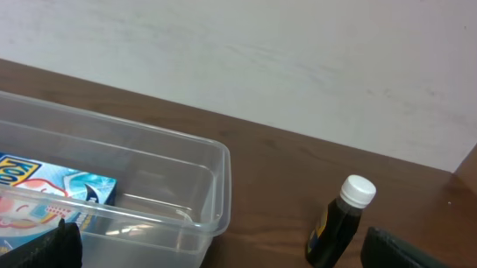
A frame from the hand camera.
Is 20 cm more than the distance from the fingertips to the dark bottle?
no

